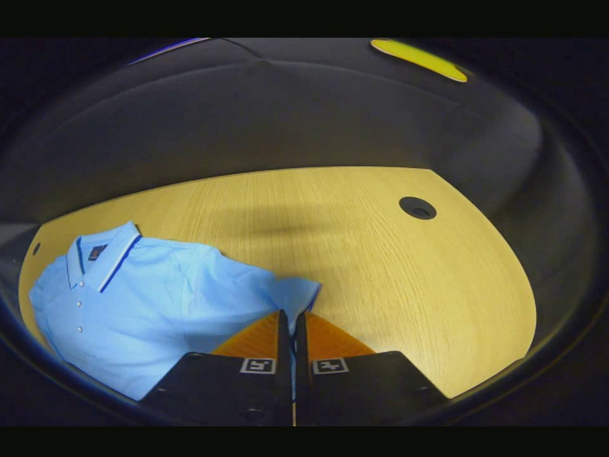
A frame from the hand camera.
Query: checking depth order, the point at <321, 350> or the point at <265, 138> nearer the camera?
Result: The point at <321, 350>
Query: i need the depth for the point at <420, 308>
Result: 14.7 centimeters
Query: Tell me the distance between the camera and the point at <282, 148>.
Result: 30.0 centimeters
Query: Length of the straight line joining the point at <282, 148> and the point at <420, 308>?
Result: 32.6 centimeters
Query: Please tell me the depth of the point at <324, 156> as seen from the camera.
Result: 33.1 centimeters
